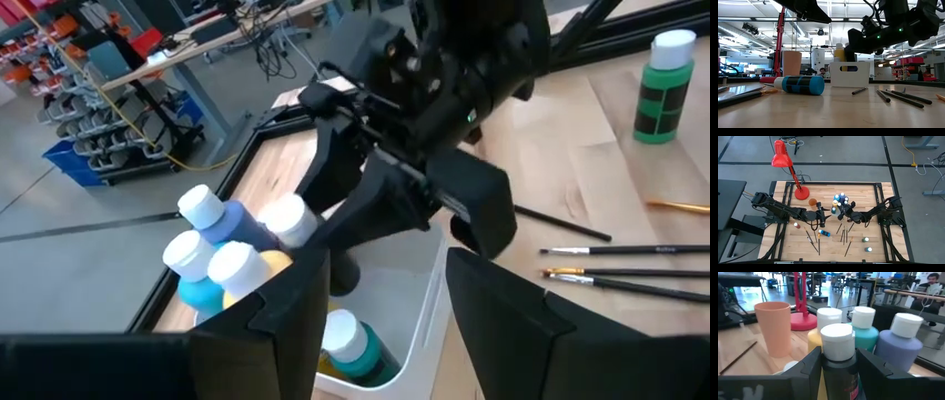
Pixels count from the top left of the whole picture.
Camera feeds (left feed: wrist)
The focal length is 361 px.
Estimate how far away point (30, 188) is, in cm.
382.7
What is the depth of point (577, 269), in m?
0.292
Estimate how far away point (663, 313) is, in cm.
24.8
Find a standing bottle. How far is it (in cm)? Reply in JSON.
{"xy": [663, 75], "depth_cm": 30.5}
